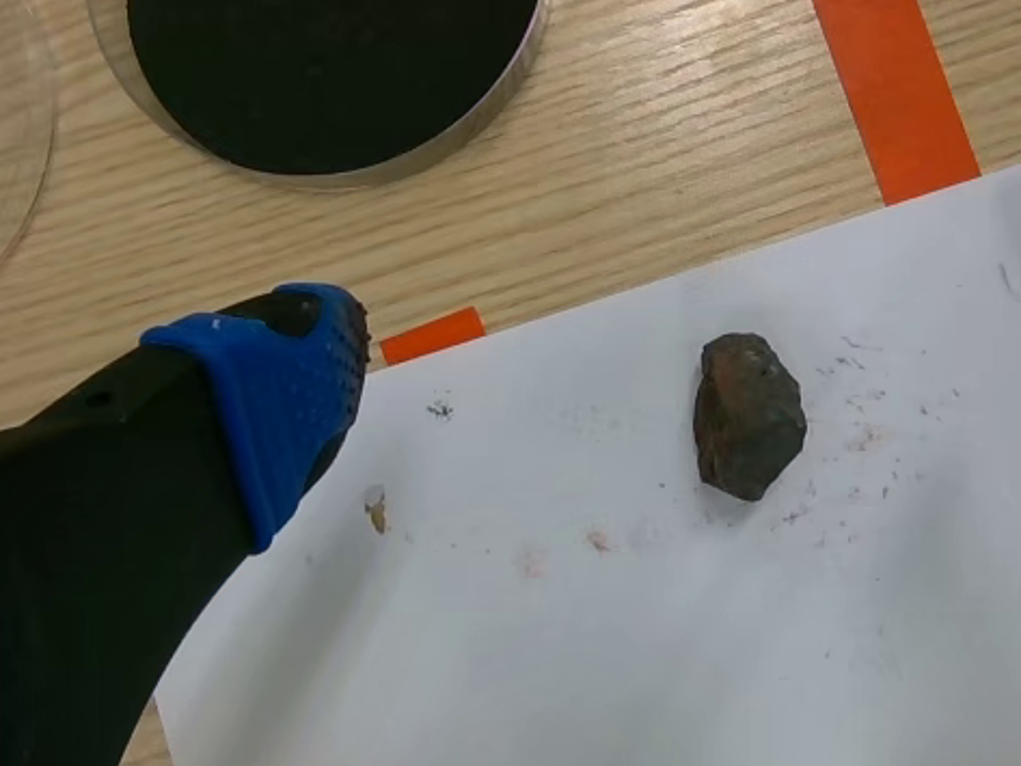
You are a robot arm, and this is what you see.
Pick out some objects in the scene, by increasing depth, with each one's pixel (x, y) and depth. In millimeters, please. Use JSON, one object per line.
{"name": "dark brown rock", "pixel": [750, 423], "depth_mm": 139}
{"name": "orange tape strip", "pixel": [463, 326], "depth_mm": 162}

